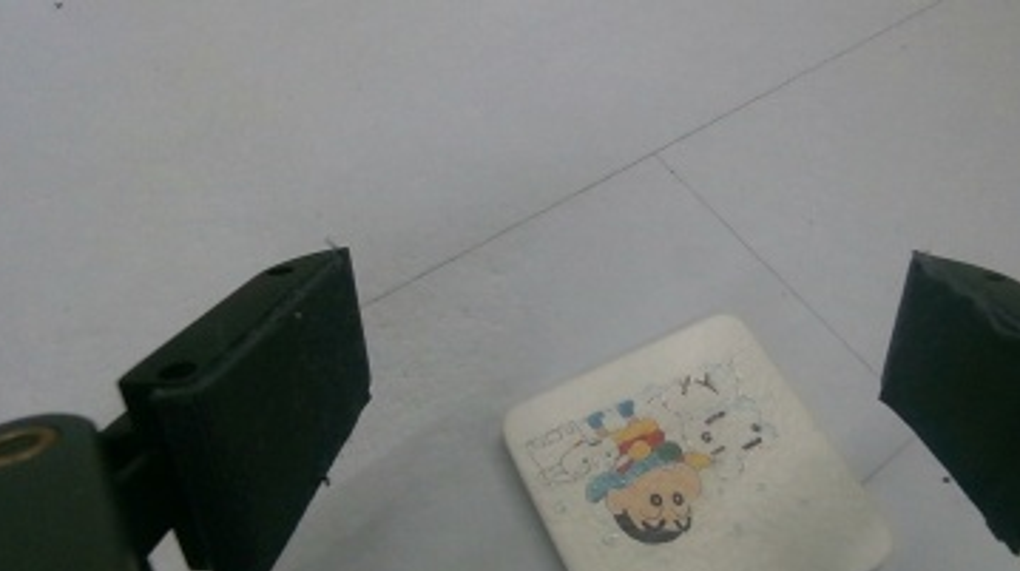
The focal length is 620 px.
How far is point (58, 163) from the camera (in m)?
0.151
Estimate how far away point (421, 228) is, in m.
0.149
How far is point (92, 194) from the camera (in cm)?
14.7
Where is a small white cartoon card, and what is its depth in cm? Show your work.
Location: (703, 504)
Edges: (567, 564), (821, 437)
Size in the image = sqrt((821 - 567)**2 + (564 - 437)**2) = 284 px
Physical size ~ 5.7 cm
Distance from the camera = focal length * physical size / size in the image = 620 * 5.7 / 284 = 12.4 cm
